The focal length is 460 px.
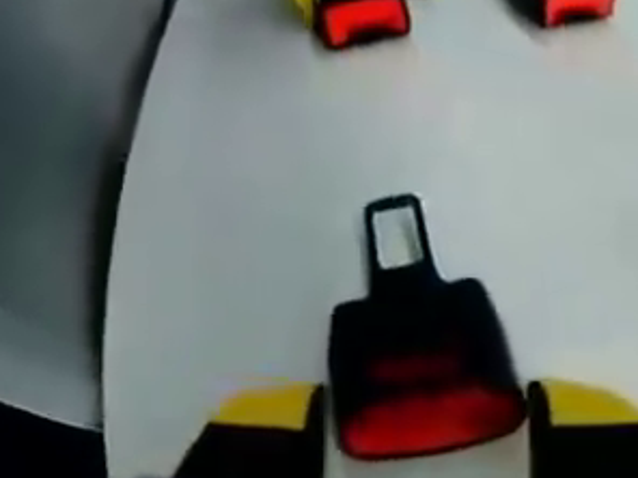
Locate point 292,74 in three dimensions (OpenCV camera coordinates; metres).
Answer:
(-0.017, -0.092, 0.247)

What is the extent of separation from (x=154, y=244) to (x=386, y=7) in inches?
6.75

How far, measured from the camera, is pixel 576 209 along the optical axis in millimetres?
150

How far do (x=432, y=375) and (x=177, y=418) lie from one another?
98 millimetres

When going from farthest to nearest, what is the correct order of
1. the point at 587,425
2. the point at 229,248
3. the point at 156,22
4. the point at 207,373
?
the point at 156,22 → the point at 229,248 → the point at 207,373 → the point at 587,425

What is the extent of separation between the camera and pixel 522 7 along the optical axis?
0.218 metres

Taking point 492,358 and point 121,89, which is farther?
point 121,89

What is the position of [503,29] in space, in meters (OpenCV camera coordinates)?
(0.100, -0.117, 0.219)

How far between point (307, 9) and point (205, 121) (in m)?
0.096

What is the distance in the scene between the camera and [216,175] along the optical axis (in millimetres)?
217

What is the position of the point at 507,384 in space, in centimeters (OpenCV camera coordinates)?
(4.6, 3.8, 10.5)

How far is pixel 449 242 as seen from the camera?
0.160m

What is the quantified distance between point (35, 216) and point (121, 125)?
113 millimetres

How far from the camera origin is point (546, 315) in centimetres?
13.4

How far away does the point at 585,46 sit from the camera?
7.67 inches

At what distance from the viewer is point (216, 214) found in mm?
203

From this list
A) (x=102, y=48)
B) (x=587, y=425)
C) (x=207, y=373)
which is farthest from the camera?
(x=102, y=48)

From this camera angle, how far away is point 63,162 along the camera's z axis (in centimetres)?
23.4

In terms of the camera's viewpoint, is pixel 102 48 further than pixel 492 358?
Yes

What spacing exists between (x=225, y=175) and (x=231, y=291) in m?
0.064

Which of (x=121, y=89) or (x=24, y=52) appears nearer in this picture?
(x=24, y=52)

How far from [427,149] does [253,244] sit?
0.083 m

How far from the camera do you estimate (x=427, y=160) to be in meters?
0.184
